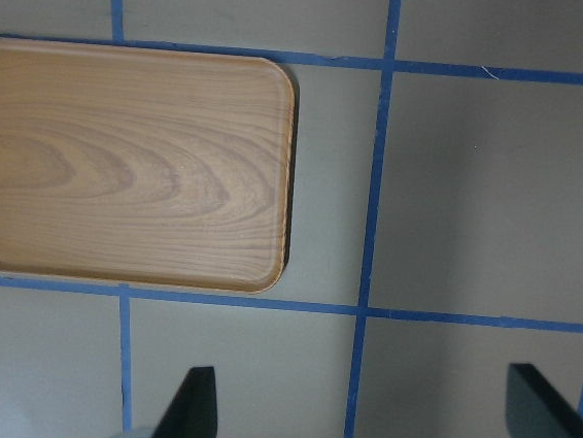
Query: Distance, please: fingertips to the tray at (140, 162). Tell me briefly.
Result: 361 millimetres from the fingertips.
